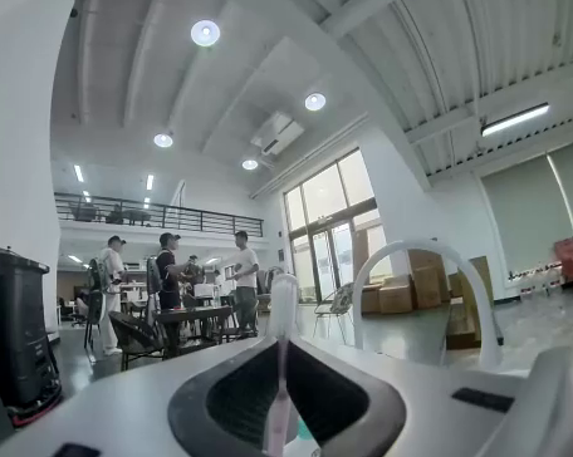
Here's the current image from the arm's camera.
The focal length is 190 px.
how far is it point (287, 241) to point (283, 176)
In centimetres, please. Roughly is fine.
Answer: roughly 218 centimetres
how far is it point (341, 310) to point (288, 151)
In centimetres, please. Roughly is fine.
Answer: roughly 531 centimetres
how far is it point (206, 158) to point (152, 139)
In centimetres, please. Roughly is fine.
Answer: roughly 179 centimetres
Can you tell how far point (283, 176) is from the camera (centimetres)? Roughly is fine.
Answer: roughly 606 centimetres
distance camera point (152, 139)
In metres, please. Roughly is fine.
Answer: roughly 4.44 metres
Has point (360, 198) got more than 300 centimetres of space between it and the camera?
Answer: yes
